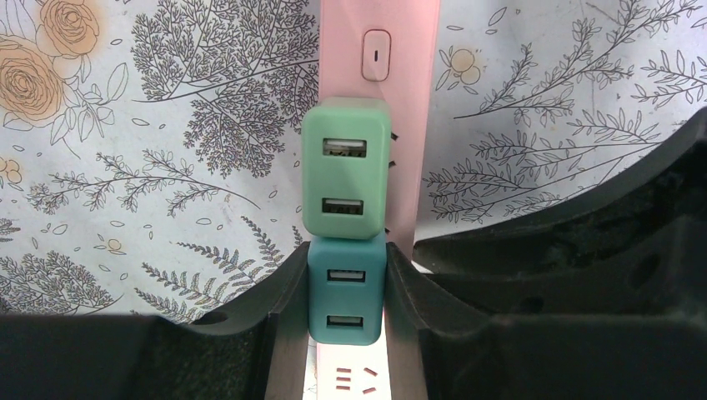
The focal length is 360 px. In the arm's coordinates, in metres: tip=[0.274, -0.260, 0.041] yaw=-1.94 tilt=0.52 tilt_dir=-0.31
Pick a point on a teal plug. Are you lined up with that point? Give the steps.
Teal plug: at (348, 300)
Spot straight below the gripper: (350, 249)
Gap right in the image ≈ 0.000 m
Gap up in the image ≈ -0.002 m
Image right, in the arm's axes = (cos(yaw), sin(yaw)) = (cos(-1.94), sin(-1.94)) = (-0.361, -0.933)
Image up, in the arm's axes = (-sin(yaw), cos(yaw)) = (0.933, -0.361)
Move = gap right × image right + gap up × image up = 0.000 × (-0.361, -0.933) + (-0.002) × (0.933, -0.361) = (-0.002, 0.001) m
New position = tip + move = (0.274, -0.260) + (-0.002, 0.001) = (0.272, -0.259) m
Distance to move = √((-0.002)² + 0.001²) = 0.002 m
Lined up (within 0.02 m)? 0.002 < 0.02, so yes
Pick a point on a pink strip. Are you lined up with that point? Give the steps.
Pink strip: at (413, 125)
Spot straight below the gripper: (350, 249)
Gap right in the image ≈ 0.024 m
Gap up in the image ≈ 0.049 m
Image right, in the arm's axes = (cos(yaw), sin(yaw)) = (cos(-1.94), sin(-1.94)) = (-0.361, -0.933)
Image up, in the arm's axes = (-sin(yaw), cos(yaw)) = (0.933, -0.361)
Move = gap right × image right + gap up × image up = 0.024 × (-0.361, -0.933) + 0.049 × (0.933, -0.361) = (0.037, -0.040) m
New position = tip + move = (0.274, -0.260) + (0.037, -0.040) = (0.311, -0.300) m
Distance to move = √(0.037² + (-0.040)²) = 0.054 m
Lined up (within 0.02 m)? 0.054 ≥ 0.02, so no
